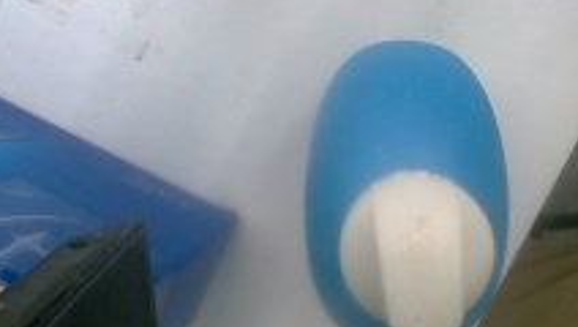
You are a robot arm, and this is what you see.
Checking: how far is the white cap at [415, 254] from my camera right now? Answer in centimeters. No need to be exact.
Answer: approx. 11 cm
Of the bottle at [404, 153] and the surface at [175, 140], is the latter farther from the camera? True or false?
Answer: true
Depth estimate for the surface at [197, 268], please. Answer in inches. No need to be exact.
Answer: approx. 10 in
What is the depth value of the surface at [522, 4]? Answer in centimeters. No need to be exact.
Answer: approx. 29 cm
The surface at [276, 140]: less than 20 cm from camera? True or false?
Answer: false
